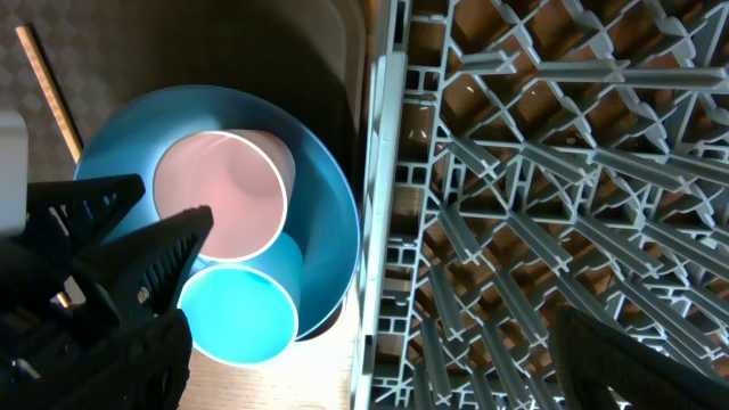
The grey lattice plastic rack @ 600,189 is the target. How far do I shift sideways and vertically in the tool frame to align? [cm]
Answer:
18.1 cm to the right, then 3.5 cm down
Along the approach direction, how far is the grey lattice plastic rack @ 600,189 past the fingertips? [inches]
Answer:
7.4 in
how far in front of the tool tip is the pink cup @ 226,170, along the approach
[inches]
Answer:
7.0 in
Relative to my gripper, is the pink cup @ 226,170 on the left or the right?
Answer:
left
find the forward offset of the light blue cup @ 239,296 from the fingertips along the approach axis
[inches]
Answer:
5.3 in
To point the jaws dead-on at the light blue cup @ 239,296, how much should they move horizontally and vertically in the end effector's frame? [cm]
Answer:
8.5 cm to the left, then 9.5 cm down
